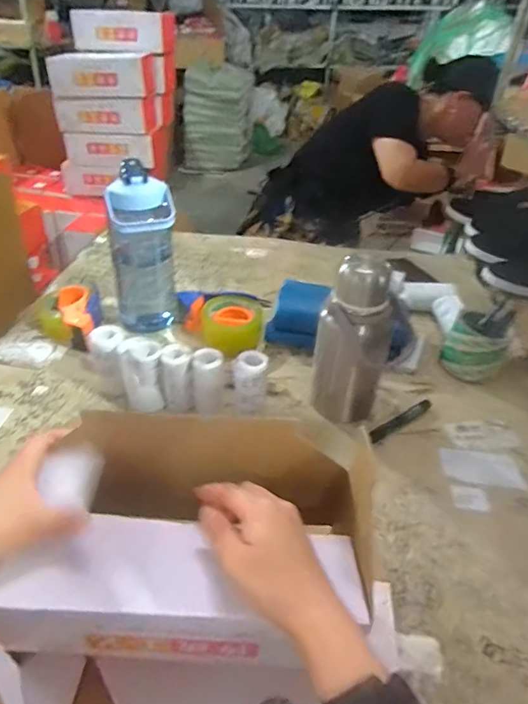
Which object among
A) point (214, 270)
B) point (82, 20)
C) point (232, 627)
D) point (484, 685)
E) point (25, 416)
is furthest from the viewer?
point (82, 20)

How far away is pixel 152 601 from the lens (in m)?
0.360

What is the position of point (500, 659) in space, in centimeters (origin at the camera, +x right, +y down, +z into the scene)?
(22.9, 29.7, 49.8)

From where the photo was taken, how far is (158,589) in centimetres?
36.3

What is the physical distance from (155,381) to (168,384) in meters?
0.022

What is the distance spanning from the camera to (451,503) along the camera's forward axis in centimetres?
61.6

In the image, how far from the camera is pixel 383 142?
1.236m

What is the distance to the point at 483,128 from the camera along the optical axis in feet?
4.282

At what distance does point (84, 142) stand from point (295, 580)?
154.8 cm

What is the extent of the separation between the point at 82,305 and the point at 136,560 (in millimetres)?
543

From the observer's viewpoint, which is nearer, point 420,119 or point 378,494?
point 378,494

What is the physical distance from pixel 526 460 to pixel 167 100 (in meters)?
1.513

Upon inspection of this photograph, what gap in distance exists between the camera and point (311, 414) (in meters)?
0.696

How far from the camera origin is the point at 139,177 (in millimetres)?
685

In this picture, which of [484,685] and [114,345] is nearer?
[484,685]

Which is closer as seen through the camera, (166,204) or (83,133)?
(166,204)

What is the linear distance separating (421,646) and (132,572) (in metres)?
0.316

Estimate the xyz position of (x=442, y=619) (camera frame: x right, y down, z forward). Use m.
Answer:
(0.183, 0.273, 0.519)

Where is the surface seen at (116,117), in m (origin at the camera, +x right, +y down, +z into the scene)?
(-0.476, -0.761, 1.390)

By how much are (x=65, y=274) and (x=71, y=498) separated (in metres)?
0.732

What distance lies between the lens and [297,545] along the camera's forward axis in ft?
1.084

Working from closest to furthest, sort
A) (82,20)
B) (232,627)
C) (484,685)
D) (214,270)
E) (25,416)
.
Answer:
(232,627) < (484,685) < (25,416) < (214,270) < (82,20)

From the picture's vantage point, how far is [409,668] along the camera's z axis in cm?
48.9
